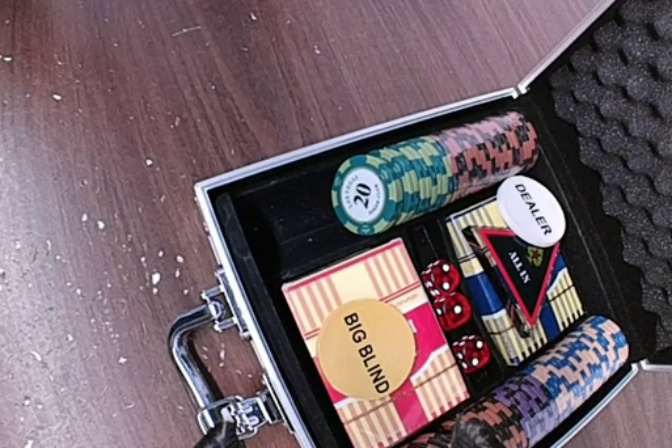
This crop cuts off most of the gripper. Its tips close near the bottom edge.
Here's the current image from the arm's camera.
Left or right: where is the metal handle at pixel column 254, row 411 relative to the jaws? left
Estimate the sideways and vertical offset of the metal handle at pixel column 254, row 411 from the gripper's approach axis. left by 3.9 cm and down by 6.5 cm
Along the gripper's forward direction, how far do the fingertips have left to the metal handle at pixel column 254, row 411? 6.2 cm
